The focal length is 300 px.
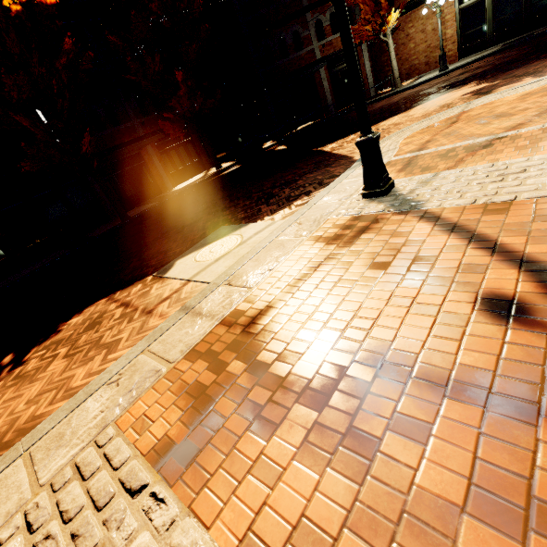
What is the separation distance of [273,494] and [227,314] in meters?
1.93

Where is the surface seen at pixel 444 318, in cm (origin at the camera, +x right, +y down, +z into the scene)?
(122, 33, 215)

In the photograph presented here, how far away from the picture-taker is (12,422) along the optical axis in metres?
3.24

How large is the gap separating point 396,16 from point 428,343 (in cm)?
2064

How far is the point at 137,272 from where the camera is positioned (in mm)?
6466

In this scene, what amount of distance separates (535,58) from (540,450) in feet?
46.2

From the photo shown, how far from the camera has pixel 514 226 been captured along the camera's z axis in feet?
9.14

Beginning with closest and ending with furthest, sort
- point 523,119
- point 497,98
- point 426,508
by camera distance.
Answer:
point 426,508
point 523,119
point 497,98

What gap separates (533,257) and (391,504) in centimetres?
214

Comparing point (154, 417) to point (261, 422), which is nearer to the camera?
point (261, 422)

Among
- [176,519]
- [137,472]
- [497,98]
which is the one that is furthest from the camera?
[497,98]

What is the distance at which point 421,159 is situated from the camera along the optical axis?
539 cm

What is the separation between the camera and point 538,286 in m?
2.10

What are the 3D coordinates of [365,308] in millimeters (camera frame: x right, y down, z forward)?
(772, 304, 2540)

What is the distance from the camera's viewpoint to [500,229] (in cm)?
283

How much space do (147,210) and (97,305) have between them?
10044 millimetres

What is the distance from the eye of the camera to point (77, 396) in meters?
2.92

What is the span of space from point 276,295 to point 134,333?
2.16 metres

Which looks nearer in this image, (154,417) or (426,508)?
(426,508)

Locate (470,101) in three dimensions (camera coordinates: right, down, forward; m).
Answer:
(5.26, -4.60, 8.25)

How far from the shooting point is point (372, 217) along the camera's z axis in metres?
4.07

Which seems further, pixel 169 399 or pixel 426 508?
pixel 169 399

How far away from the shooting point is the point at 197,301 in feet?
12.4
